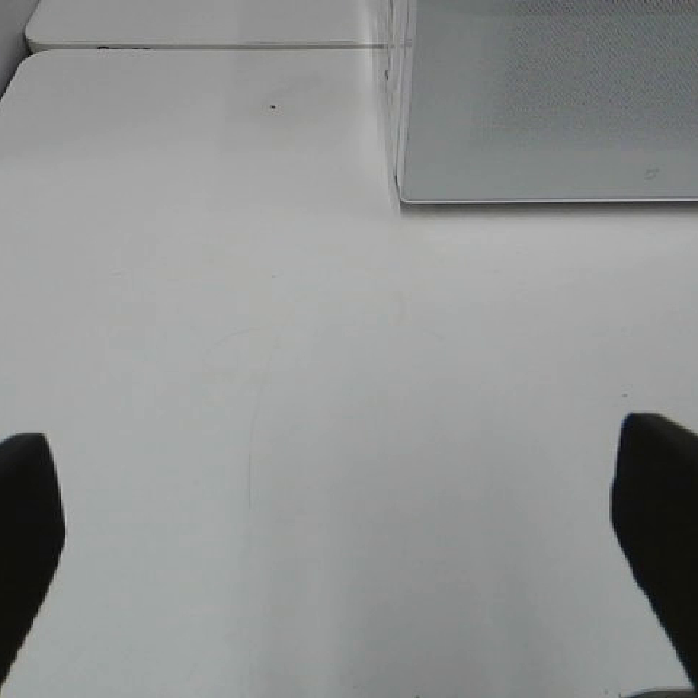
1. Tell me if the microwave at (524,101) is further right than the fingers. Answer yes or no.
yes
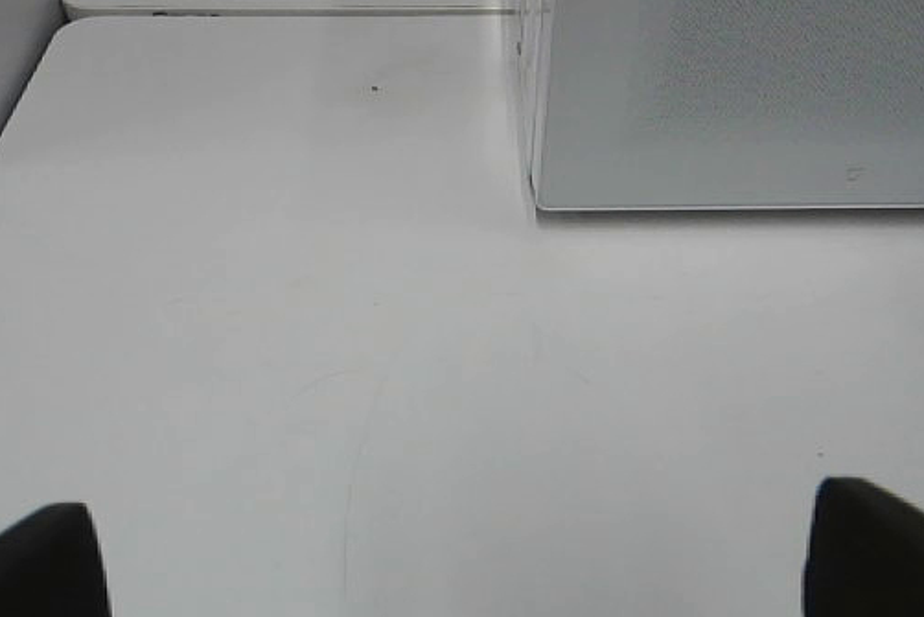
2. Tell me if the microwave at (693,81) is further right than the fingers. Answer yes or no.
yes
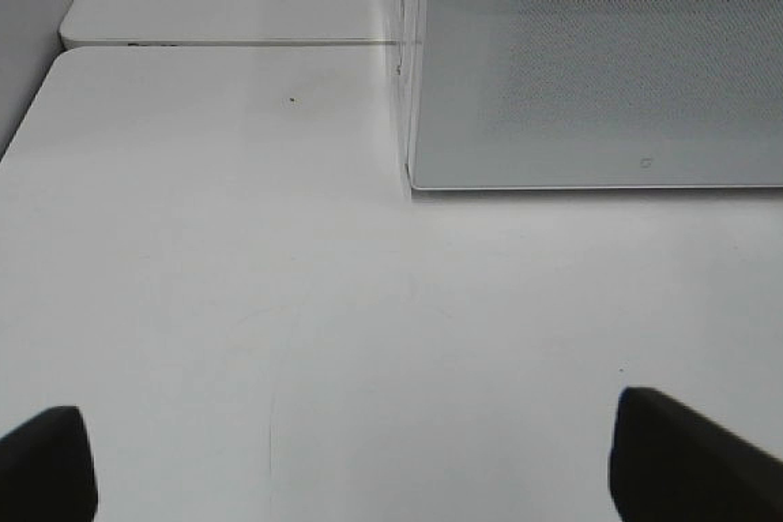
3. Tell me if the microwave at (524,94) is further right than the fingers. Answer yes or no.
yes
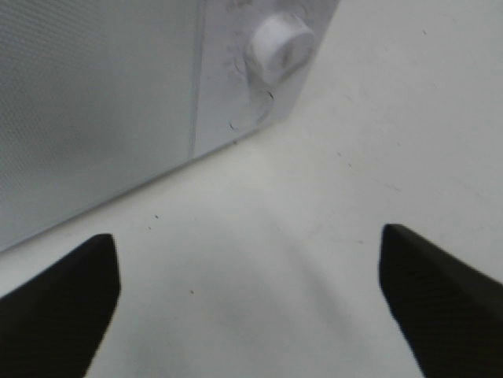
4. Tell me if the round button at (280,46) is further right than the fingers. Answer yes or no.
yes
